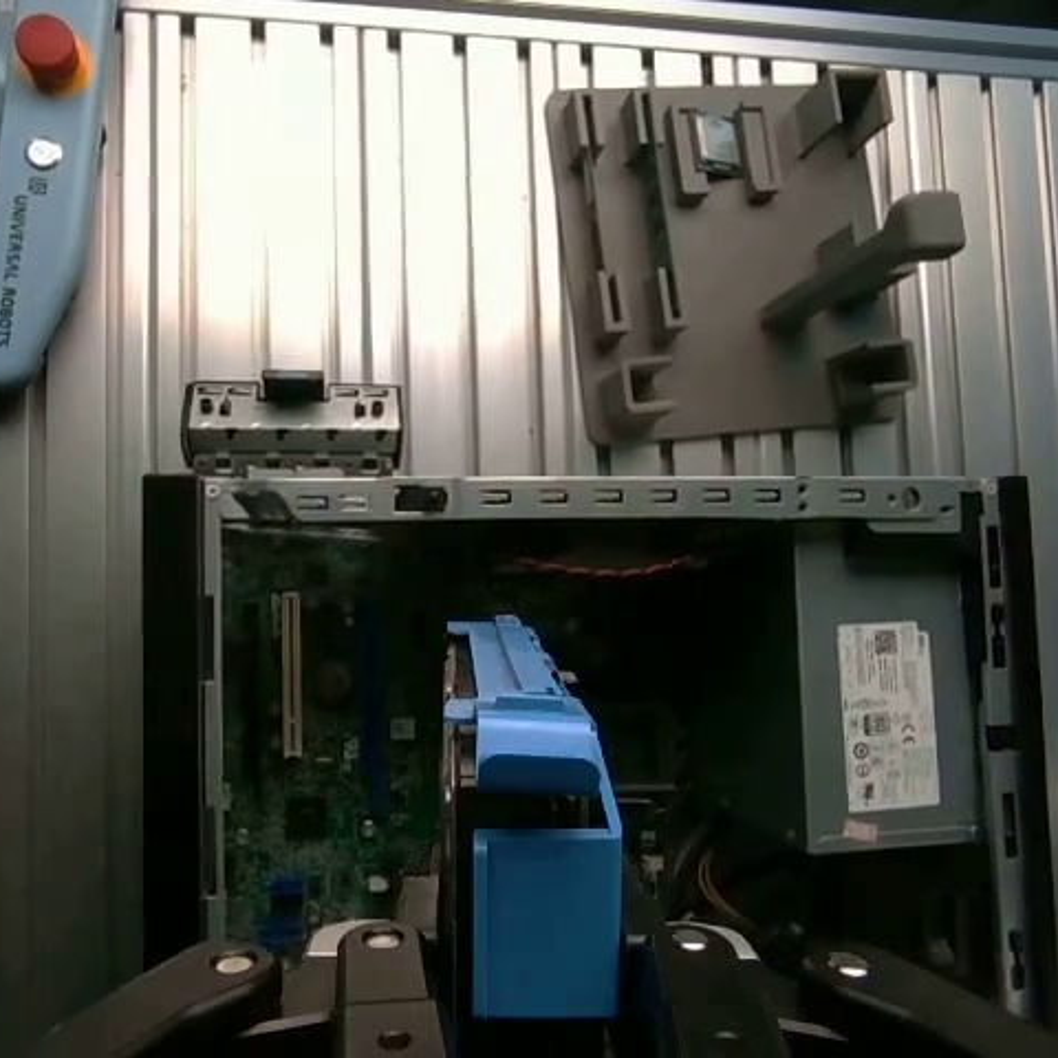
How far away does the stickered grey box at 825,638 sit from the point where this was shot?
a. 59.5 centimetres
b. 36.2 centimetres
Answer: b
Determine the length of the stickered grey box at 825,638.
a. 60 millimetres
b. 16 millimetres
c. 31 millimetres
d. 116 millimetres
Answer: d
